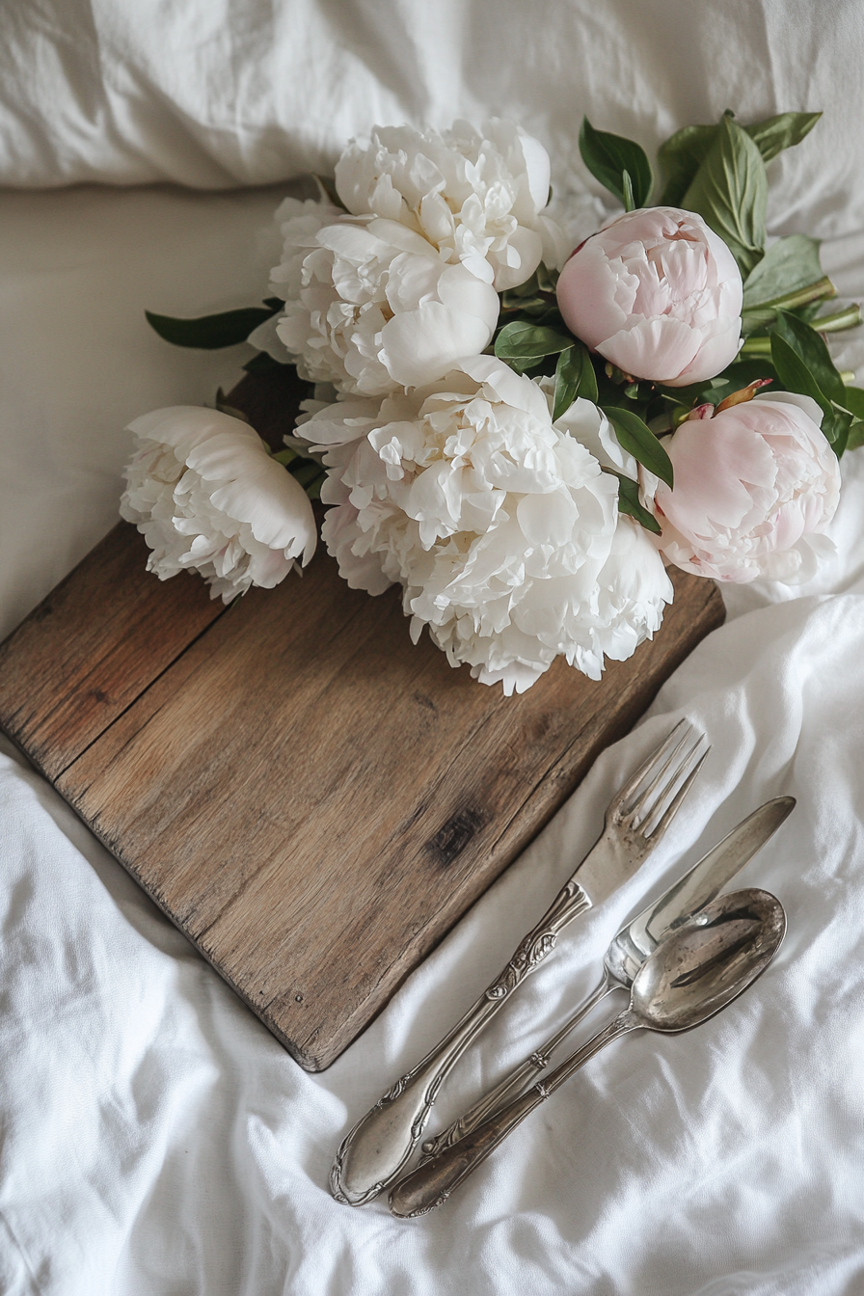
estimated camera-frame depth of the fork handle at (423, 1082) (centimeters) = 46.2
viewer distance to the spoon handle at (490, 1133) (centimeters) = 45.6
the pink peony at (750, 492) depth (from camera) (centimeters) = 41.4
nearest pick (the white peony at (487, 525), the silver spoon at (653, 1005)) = white peony
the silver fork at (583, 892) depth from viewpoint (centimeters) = 48.1
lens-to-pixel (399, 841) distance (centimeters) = 48.9
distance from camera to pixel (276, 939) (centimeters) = 47.7
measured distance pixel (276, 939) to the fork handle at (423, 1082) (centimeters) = 7.5
